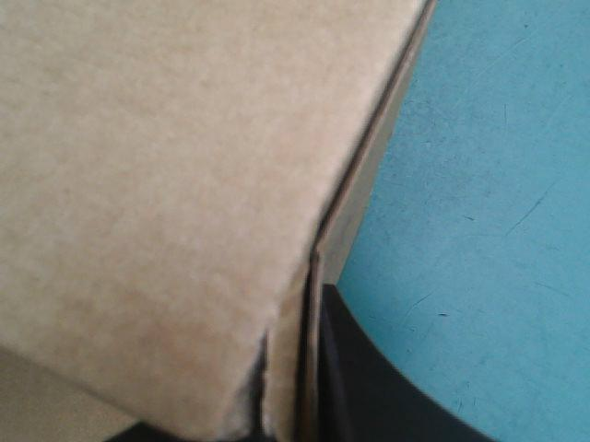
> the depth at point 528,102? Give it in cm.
26.5 cm
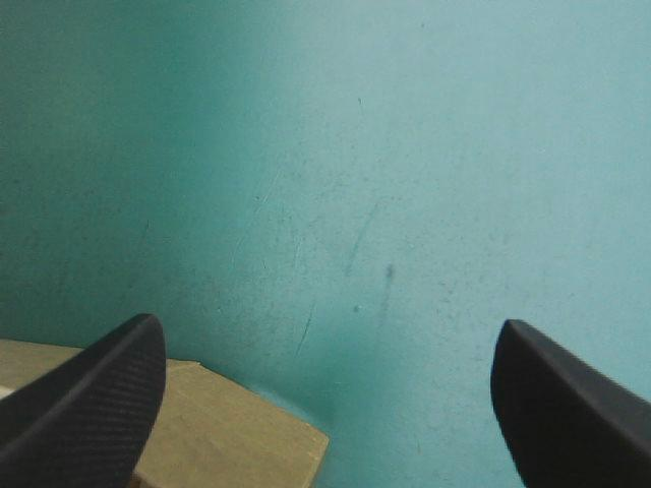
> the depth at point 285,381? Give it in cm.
36.2 cm
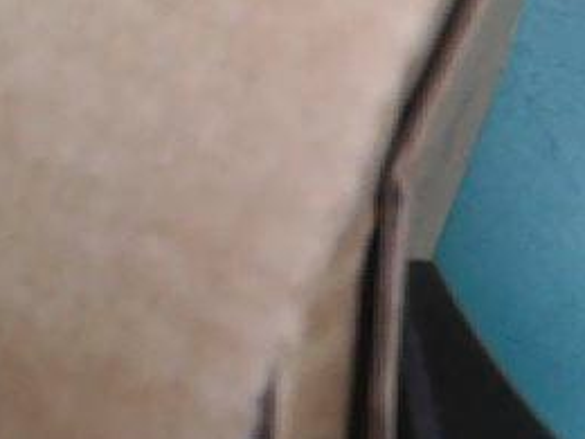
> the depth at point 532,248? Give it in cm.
26.1 cm
